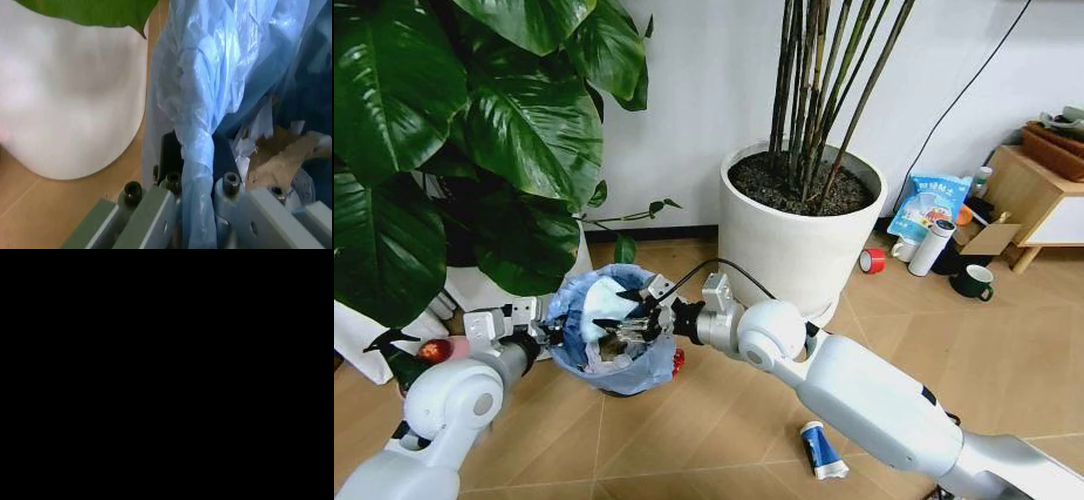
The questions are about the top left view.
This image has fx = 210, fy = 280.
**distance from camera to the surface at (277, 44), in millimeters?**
146 millimeters

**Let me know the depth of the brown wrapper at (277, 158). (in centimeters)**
18.3 centimeters

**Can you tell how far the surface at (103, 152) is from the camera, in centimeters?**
42.6 centimeters

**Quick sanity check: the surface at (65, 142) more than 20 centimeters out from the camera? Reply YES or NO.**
YES

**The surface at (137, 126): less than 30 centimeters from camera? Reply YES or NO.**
NO

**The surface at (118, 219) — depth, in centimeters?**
8.2 centimeters

